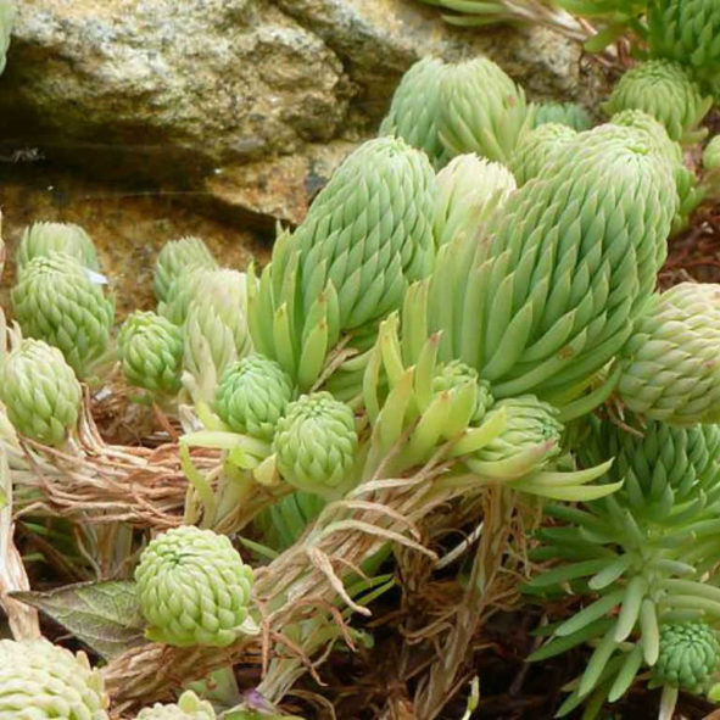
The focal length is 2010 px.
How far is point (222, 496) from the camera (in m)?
0.32
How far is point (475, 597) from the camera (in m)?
0.34
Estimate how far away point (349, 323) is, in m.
0.32
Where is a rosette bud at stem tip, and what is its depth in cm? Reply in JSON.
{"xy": [194, 589], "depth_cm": 28.9}
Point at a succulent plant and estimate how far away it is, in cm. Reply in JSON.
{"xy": [558, 269], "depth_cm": 30.2}
